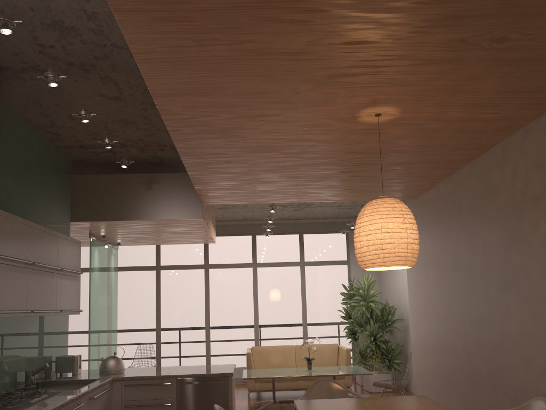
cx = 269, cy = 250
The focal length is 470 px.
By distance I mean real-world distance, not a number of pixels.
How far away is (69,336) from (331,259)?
18.7 ft

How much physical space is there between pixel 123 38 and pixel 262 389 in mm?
6096

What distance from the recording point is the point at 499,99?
9.72ft

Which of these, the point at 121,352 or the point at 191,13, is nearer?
the point at 191,13

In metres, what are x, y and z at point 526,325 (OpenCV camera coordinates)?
(1.91, 0.56, 3.50)

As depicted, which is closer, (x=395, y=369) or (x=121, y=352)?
(x=395, y=369)

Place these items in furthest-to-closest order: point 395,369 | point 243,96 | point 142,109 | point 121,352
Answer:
1. point 121,352
2. point 395,369
3. point 142,109
4. point 243,96

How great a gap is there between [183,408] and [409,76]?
12.0 feet

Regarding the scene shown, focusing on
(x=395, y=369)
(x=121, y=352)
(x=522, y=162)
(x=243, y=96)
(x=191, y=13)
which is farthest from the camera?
(x=121, y=352)

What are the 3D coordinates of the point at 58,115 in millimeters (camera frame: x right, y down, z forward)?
(-1985, -1275, 4426)

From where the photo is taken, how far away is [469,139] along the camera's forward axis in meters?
3.68

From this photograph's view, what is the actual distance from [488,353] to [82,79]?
408 cm

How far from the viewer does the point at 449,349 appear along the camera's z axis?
4862 mm

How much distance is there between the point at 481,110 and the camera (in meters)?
3.14

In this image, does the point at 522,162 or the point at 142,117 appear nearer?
the point at 522,162

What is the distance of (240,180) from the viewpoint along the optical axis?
183 inches

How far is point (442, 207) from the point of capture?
4.95 m

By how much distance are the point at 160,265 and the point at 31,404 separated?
664 cm

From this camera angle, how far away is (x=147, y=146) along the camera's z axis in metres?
5.35

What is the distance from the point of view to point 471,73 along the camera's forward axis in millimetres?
2624

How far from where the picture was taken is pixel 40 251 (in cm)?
389

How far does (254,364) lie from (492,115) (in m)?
6.37

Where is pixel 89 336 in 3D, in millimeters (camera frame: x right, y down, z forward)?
(-2390, 1129, 6236)
